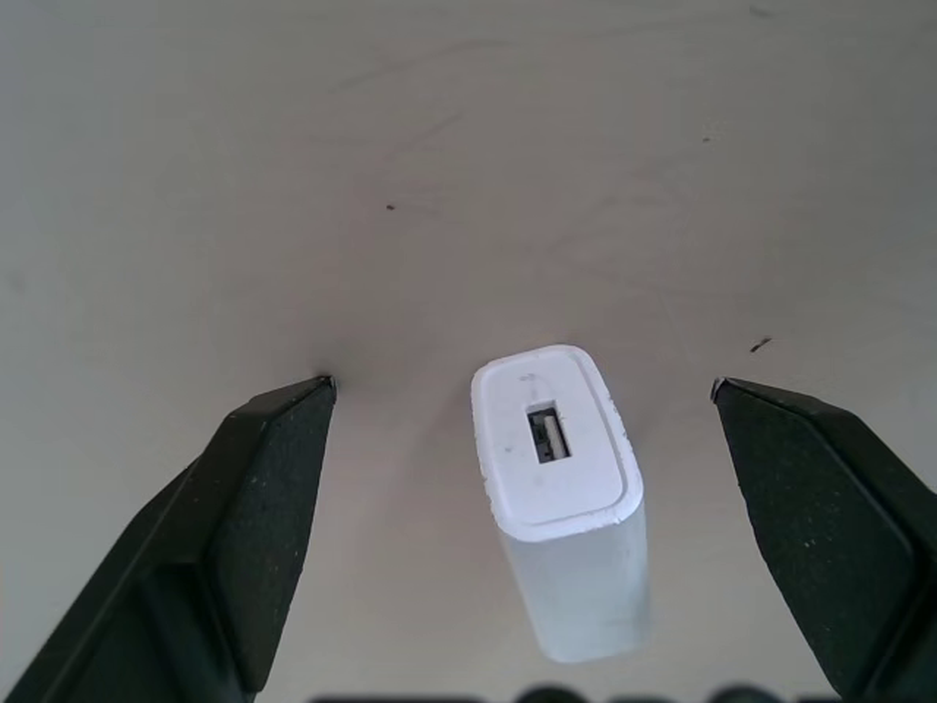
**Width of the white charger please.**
0.9 inches.

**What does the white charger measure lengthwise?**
2.2 inches.

